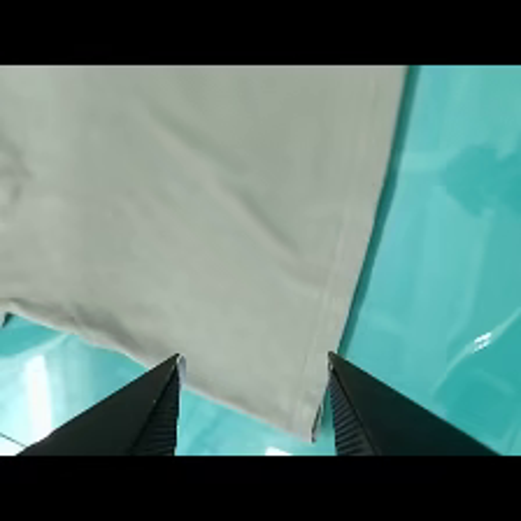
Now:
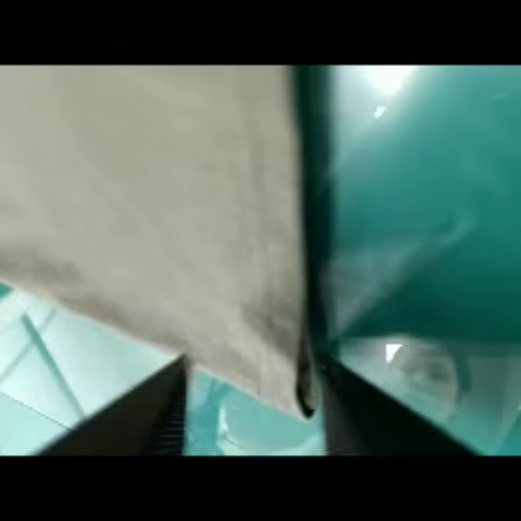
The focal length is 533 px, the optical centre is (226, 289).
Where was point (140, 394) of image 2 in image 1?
on the gripper
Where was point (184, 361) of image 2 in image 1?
on the gripper
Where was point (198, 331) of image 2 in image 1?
[250, 395]
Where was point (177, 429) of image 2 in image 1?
on the gripper
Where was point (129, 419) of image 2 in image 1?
on the gripper
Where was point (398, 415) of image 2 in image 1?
on the gripper
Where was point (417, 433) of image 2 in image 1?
on the gripper
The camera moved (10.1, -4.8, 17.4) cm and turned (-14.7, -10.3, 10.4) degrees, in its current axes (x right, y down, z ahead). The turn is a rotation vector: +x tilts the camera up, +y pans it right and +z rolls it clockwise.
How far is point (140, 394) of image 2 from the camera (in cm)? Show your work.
In image 1: it moves with the camera, so can't triangulate
Depth ≈ 13.6 cm
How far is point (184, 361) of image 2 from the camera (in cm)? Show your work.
In image 1: it moves with the camera, so can't triangulate
Depth ≈ 16.3 cm
